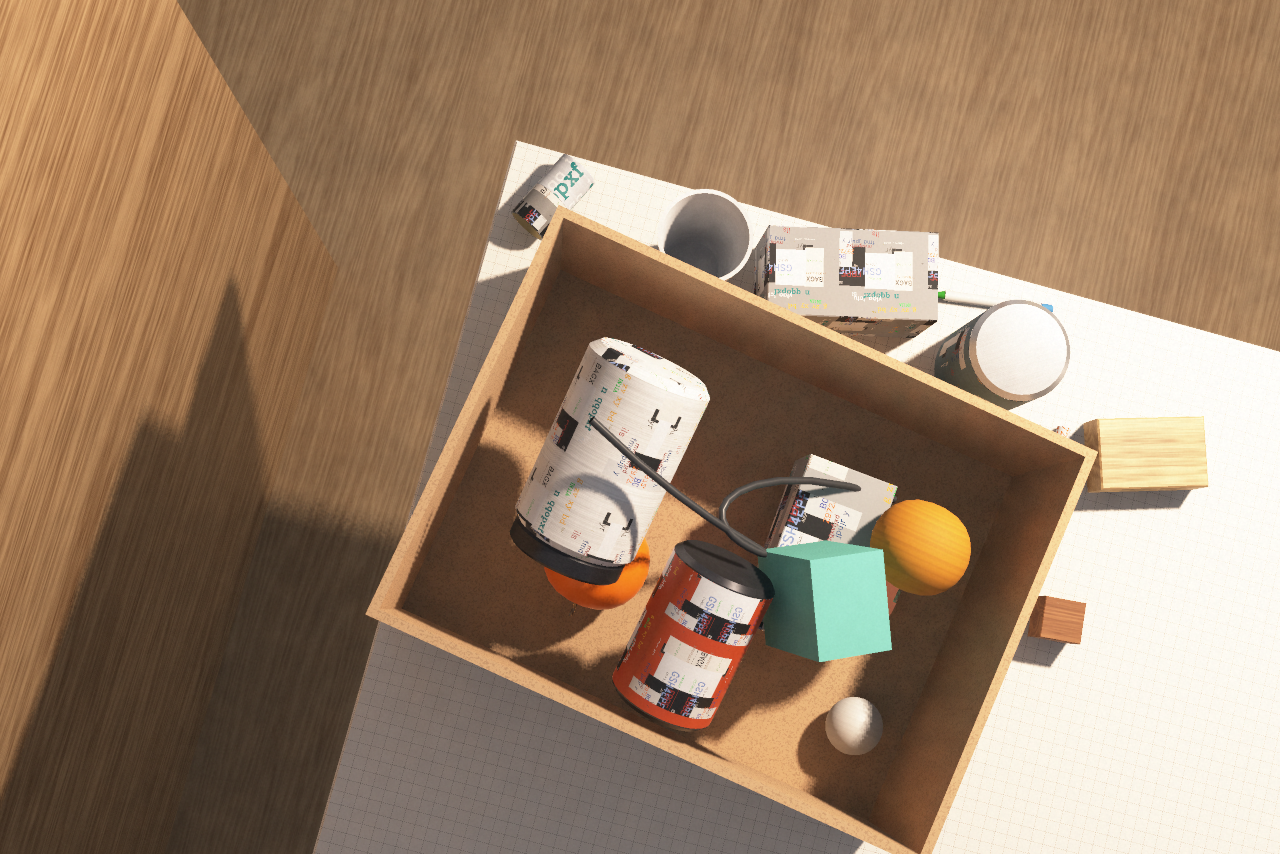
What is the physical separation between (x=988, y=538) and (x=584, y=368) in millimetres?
373

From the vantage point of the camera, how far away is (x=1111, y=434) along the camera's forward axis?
1213 millimetres

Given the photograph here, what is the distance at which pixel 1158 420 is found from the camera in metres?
1.217

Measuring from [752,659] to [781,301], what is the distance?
10.75 inches

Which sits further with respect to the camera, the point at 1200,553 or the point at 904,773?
the point at 1200,553

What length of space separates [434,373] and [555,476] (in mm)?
1050

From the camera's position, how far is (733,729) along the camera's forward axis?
3.940 ft

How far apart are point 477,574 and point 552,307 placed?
0.699 ft

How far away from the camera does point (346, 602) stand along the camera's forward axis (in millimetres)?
2032

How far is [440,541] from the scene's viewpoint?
3.947 ft

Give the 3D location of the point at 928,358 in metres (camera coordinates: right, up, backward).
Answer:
(0.226, 0.054, -1.245)

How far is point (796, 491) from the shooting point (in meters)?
1.124

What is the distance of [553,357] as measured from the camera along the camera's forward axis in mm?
1224

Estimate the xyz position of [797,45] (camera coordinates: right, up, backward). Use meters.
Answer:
(0.213, 0.517, -2.151)

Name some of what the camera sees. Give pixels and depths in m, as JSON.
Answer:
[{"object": "box", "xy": [851, 278], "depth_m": 1.170}, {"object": "cube", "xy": [1057, 620], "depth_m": 1.197}]

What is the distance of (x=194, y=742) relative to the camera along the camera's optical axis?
198.1 cm

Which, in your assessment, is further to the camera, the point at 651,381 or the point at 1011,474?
the point at 1011,474

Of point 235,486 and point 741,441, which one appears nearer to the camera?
point 741,441
